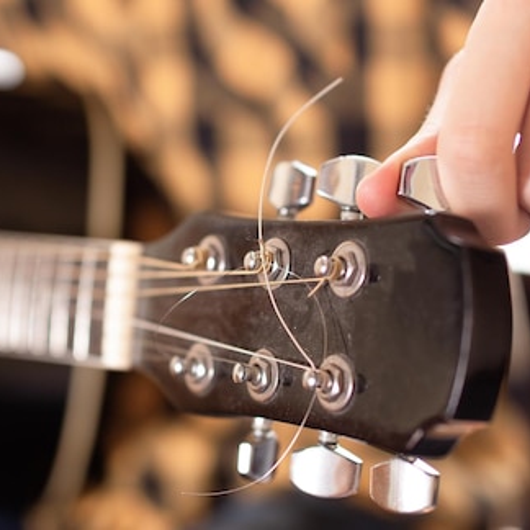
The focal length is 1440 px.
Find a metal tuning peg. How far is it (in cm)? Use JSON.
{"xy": [326, 468], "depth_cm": 62.7}
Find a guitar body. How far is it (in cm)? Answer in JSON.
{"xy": [8, 385], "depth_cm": 124.2}
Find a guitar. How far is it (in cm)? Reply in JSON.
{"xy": [246, 316], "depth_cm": 67.5}
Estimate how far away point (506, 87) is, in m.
0.576
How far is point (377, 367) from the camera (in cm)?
60.0
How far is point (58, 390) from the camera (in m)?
1.242
